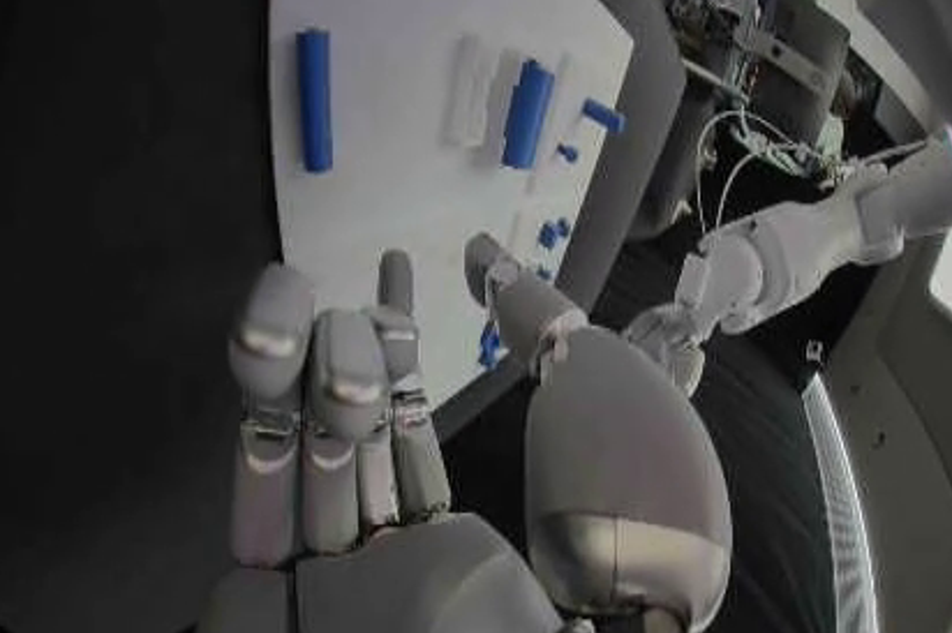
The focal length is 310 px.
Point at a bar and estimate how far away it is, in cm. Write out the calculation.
Position in the image: (315, 98)
Endpoints: (312, 28), (316, 171)
Size in pixels = √((316 − 312)² + (171 − 28)²) = 143 px
True size ≈ 5.0 cm
Depth = focal length × true size / size in pixels = 310 × 5.0 / 143 = 10.8 cm
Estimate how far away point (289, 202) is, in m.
0.137
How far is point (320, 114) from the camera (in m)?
0.111
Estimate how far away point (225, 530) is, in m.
0.217
